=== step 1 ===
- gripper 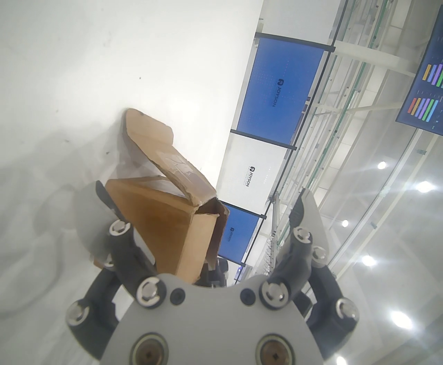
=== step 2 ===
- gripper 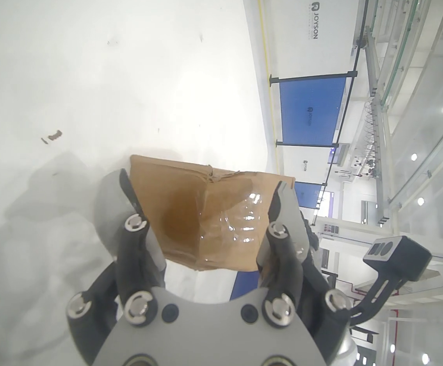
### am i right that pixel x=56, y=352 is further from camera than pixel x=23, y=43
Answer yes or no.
Yes.

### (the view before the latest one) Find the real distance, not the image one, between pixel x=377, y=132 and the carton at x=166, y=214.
About 4.93m.

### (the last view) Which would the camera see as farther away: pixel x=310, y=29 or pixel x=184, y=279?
Pixel x=310, y=29.

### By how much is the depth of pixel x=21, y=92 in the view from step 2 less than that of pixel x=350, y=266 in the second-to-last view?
4.16m.

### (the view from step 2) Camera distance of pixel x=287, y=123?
About 3.71m.

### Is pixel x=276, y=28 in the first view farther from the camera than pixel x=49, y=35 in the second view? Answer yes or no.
Yes.

